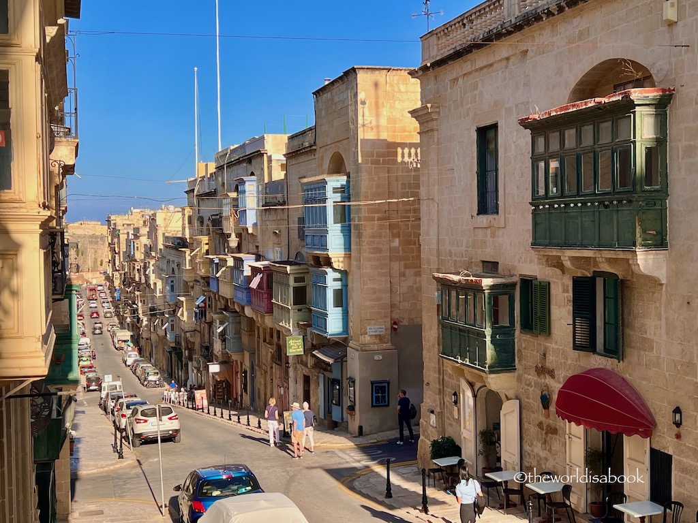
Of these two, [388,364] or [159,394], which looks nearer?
[388,364]

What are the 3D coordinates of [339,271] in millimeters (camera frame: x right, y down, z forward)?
(-345, 345, 28781)

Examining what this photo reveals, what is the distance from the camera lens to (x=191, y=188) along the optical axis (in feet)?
204

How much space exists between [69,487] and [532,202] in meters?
12.0

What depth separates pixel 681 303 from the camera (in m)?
13.0

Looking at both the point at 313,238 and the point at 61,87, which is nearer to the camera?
the point at 61,87

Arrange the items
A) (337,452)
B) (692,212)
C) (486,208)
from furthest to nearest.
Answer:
1. (337,452)
2. (486,208)
3. (692,212)

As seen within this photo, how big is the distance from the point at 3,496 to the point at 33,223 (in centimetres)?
474

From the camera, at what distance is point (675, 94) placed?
12922mm

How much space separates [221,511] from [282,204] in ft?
79.9

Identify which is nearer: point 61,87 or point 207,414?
point 61,87

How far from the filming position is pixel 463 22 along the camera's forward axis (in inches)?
770

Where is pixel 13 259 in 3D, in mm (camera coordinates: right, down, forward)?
(-3260, -23, 8000)

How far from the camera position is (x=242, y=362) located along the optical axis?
45938mm

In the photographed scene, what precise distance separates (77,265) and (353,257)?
2035 cm

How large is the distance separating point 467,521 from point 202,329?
4391 cm

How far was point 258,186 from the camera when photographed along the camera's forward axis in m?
40.2

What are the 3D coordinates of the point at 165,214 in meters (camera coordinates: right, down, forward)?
(-16.77, -4.32, 75.19)

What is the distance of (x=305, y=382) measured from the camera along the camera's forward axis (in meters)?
33.7

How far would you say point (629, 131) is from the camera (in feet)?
42.9

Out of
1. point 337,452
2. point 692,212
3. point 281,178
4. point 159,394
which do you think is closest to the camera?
point 692,212

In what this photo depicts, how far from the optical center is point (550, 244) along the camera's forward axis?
589 inches

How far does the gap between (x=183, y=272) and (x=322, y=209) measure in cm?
3283
